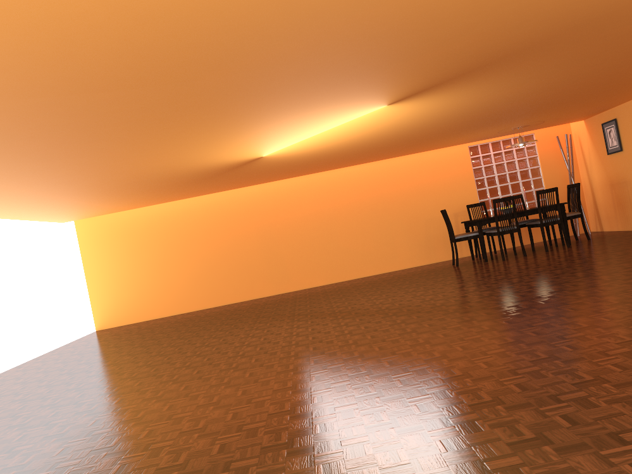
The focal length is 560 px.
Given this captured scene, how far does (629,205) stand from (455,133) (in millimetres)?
2826

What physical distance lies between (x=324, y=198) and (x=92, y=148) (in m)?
5.14

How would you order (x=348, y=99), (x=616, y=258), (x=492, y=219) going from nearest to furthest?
(x=348, y=99) → (x=616, y=258) → (x=492, y=219)

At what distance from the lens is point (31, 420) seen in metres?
3.48

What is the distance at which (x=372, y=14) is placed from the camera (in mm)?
2546

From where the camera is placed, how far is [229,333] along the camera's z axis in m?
5.55

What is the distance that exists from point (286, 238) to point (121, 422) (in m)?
5.94

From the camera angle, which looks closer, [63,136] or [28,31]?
[28,31]

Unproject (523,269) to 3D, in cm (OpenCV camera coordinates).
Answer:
(221, 35, 598)

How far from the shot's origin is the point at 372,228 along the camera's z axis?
888 centimetres

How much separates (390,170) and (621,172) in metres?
3.25

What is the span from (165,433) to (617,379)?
1.98 m

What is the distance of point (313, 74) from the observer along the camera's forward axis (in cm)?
330

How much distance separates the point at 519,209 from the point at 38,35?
297 inches

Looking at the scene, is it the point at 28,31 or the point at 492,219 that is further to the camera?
the point at 492,219

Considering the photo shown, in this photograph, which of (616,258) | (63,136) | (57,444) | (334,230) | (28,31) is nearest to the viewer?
(28,31)

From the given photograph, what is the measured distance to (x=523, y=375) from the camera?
97.3 inches

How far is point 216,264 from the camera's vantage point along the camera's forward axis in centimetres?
882

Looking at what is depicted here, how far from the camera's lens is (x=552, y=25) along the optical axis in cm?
328

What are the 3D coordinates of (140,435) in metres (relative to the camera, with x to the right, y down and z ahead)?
(-0.85, 0.96, 2.70)

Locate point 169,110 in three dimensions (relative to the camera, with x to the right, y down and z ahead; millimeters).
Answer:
(-899, -778, 3446)

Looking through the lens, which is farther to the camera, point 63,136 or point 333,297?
point 333,297

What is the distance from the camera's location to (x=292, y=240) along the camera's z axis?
8.84 m
